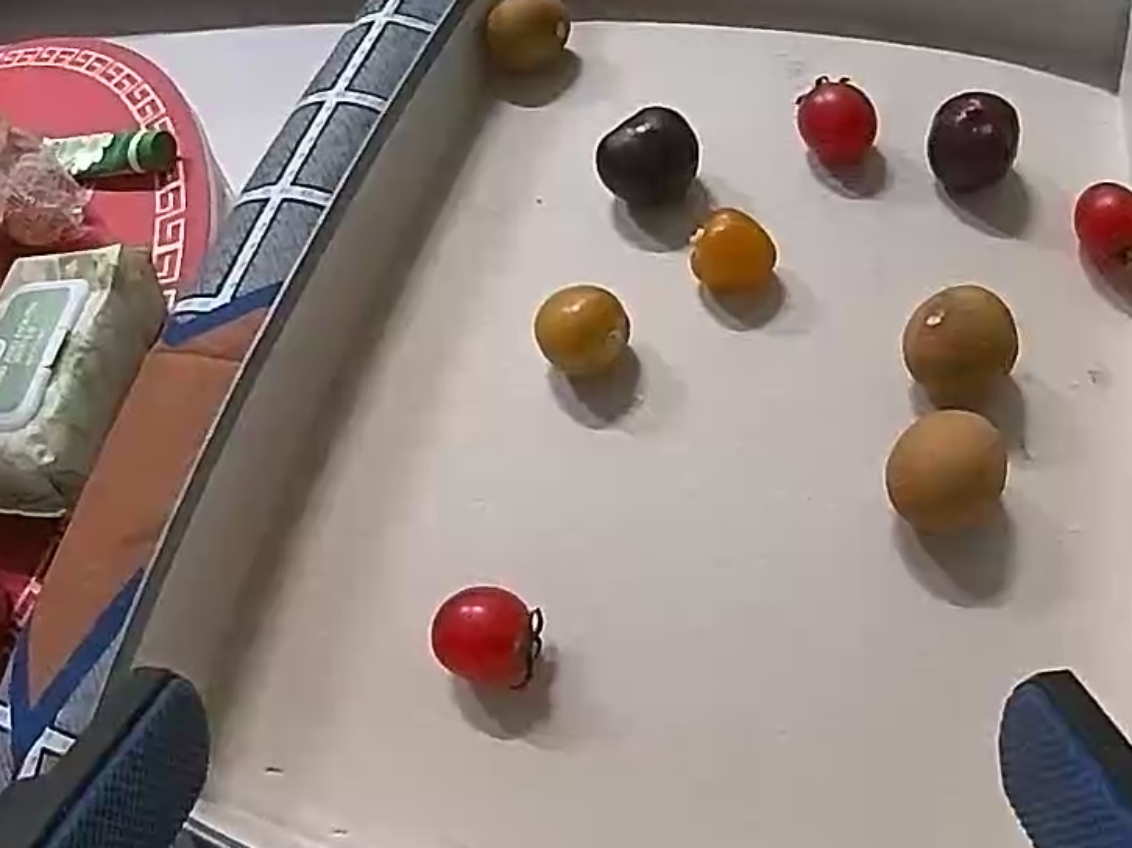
Find the true width of the red tomato at (484, 632). (in centimetres) -> 2.2 cm
Along the viewing direction, how far away is the red tomato at (484, 632) (centimetres)? -> 18.9 cm
